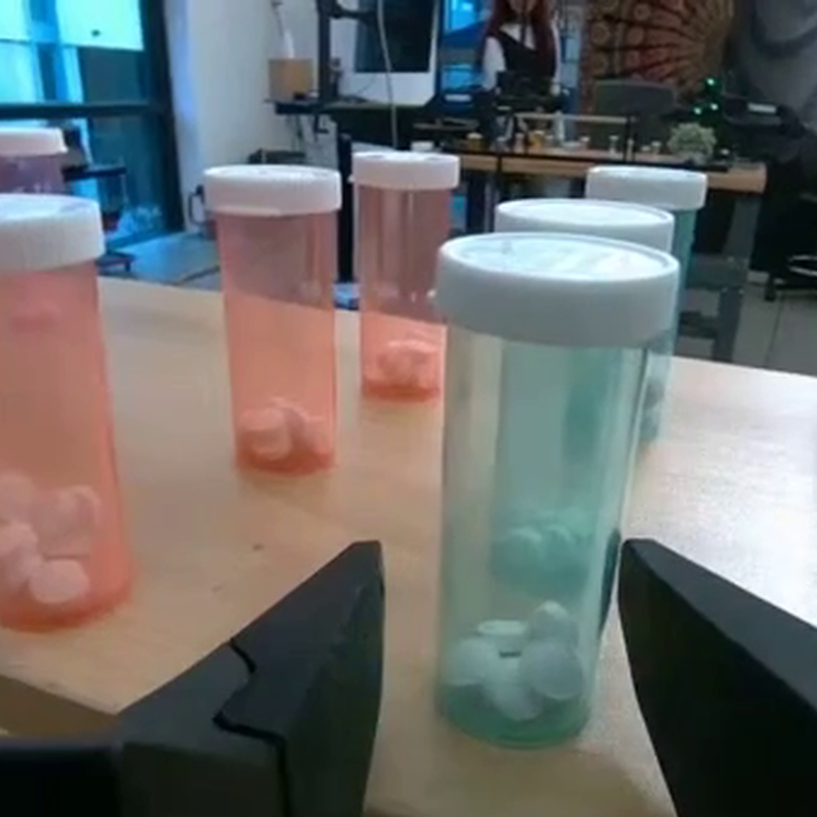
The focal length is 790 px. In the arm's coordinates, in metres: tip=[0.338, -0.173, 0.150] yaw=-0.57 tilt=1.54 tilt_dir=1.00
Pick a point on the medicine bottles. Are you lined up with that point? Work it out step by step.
Medicine bottles: at (551, 481)
Where the gripper would land if lowered vertically: (515, 568)
Gap right in the image ≈ 0.002 m
Gap up in the image ≈ -0.014 m, ignoring height (the point only appears above the landing spot because of the viewpoint)
Image right, in the arm's axes = (cos(yaw), sin(yaw)) = (cos(-0.57), sin(-0.57)) = (0.842, -0.540)
Image up, in the arm's axes = (-sin(yaw), cos(yaw)) = (0.540, 0.842)
Move = gap right × image right + gap up × image up = 0.002 × (0.842, -0.540) + (-0.014) × (0.540, 0.842) = (-0.006, -0.013) m
New position = tip + move = (0.338, -0.173) + (-0.006, -0.013) = (0.332, -0.186) m
Distance to move = √((-0.006)² + (-0.013)²) = 0.014 m
Lined up (within 0.02 m)? 0.014 < 0.02, so yes
